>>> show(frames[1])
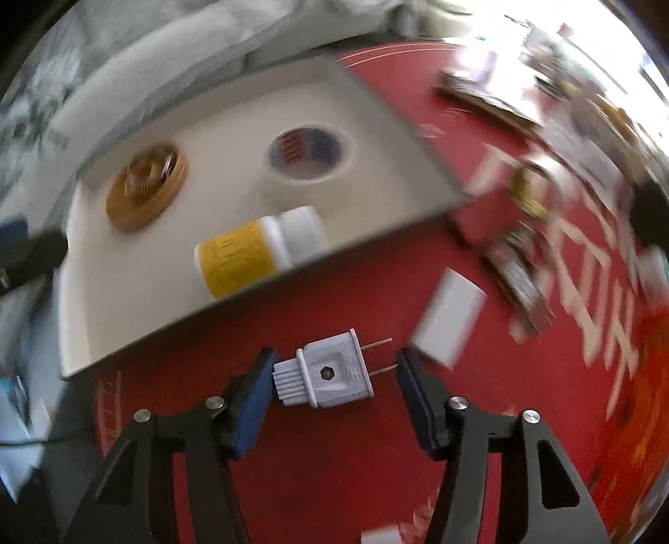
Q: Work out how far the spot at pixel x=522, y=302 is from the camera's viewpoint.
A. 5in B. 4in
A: A
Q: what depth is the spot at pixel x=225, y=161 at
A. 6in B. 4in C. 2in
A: A
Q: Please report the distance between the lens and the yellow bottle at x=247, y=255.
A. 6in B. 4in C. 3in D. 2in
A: B
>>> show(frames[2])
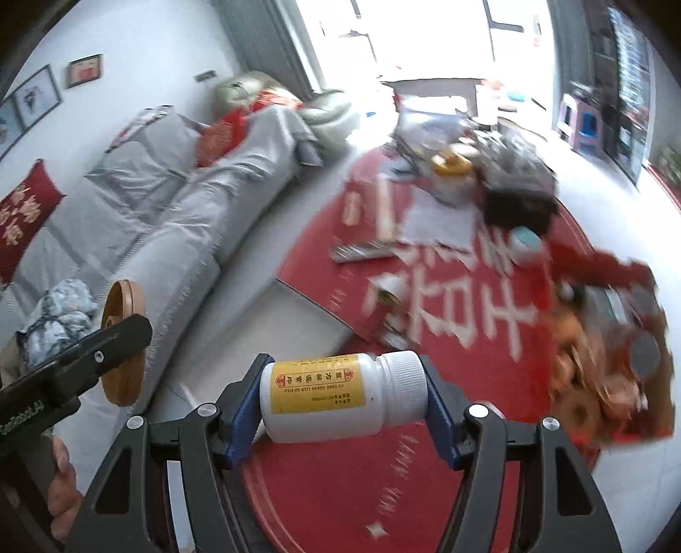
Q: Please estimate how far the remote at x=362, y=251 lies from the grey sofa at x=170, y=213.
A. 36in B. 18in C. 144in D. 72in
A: A
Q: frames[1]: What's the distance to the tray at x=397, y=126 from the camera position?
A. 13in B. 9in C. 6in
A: C
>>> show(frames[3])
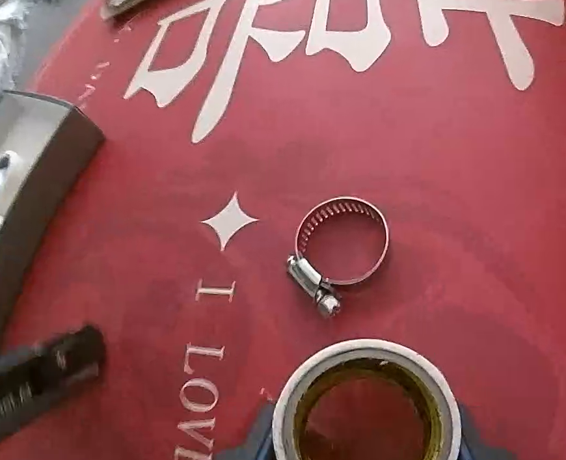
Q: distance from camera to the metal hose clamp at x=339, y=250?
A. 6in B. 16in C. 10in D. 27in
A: A
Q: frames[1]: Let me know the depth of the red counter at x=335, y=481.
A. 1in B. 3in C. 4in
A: C
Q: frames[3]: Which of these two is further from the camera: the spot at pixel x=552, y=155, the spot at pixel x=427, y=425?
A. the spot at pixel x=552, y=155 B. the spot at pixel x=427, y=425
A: A
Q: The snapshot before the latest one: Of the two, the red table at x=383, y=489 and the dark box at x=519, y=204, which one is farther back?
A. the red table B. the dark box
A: B
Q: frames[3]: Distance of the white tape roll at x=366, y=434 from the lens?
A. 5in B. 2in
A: A
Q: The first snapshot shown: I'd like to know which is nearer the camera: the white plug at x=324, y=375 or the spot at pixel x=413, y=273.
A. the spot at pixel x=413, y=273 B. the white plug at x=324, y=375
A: B
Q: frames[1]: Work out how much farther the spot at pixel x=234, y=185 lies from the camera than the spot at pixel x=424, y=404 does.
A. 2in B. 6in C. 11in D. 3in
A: D
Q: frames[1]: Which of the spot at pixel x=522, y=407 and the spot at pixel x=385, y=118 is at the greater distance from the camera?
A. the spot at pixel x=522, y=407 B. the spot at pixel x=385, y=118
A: B
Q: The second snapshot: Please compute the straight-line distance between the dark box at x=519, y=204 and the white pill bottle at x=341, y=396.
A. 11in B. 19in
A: B
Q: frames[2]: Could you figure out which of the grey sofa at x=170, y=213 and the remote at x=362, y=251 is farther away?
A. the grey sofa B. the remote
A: A
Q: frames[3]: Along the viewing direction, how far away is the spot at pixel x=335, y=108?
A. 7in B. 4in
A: A
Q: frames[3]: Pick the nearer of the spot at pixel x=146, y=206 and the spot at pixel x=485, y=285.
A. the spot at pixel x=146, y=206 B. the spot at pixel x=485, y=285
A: B
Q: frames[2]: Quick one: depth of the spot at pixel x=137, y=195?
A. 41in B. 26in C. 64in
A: A
